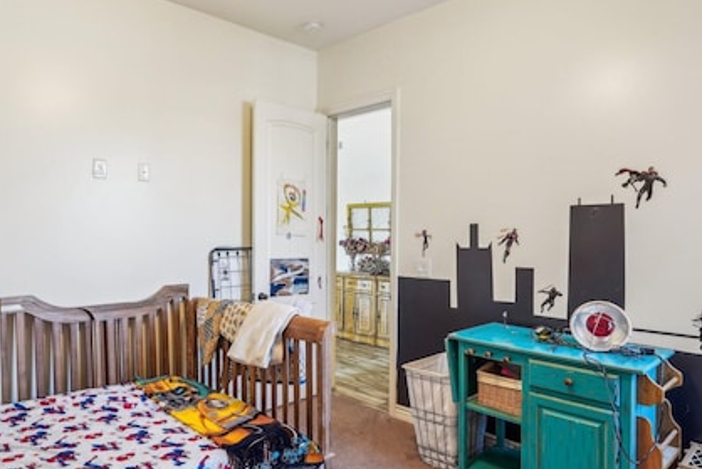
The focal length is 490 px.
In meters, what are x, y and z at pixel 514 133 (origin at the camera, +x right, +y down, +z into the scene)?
(0.91, -0.56, 2.75)

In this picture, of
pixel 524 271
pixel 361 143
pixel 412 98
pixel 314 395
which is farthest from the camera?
pixel 361 143

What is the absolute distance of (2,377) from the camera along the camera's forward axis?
2.42 metres

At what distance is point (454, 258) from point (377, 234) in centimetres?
290

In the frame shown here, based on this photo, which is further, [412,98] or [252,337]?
[412,98]

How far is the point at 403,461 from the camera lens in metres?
2.74

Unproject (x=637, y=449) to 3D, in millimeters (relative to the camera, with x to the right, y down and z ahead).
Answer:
(1101, 827, 1952)

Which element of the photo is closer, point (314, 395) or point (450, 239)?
point (314, 395)

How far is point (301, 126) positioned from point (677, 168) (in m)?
2.35

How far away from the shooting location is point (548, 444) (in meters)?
2.15

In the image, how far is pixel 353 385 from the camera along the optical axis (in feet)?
13.2

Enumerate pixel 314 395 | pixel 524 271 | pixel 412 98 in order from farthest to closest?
pixel 412 98 → pixel 524 271 → pixel 314 395

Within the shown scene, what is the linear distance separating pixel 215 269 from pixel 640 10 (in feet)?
9.07

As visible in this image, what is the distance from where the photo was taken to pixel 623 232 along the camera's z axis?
7.75ft

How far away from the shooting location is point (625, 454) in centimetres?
194

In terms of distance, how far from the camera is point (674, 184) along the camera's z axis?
221cm

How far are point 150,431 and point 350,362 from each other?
2.78m

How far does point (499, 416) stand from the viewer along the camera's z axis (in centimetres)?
235

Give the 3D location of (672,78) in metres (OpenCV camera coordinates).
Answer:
(1.43, -0.70, 2.21)

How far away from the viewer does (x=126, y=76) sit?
9.37ft

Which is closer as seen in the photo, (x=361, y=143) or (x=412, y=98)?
(x=412, y=98)

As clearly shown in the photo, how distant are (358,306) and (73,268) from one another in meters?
3.33

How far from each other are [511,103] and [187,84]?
201 cm
